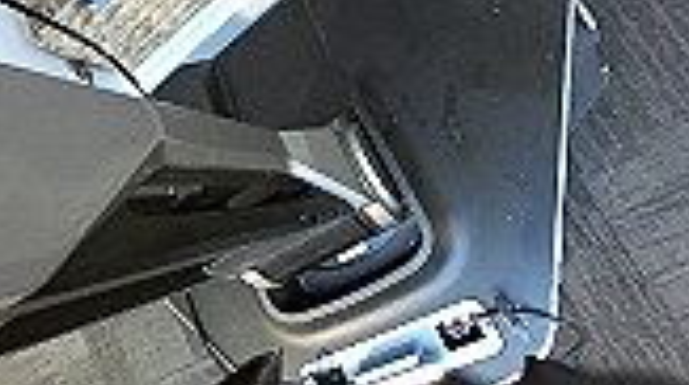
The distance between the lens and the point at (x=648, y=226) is twenty-three inches.
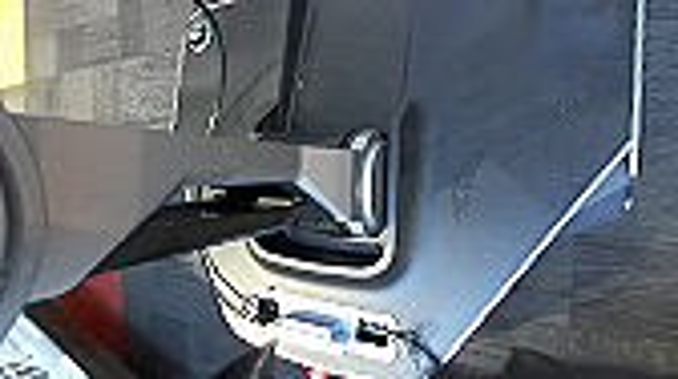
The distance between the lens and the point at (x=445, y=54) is seventeen inches.
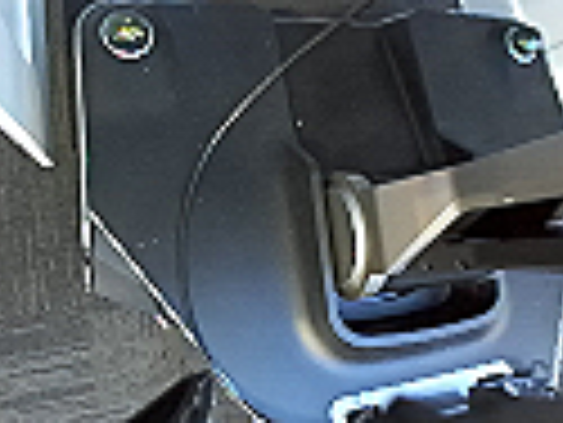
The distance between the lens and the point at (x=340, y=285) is sixteen inches.
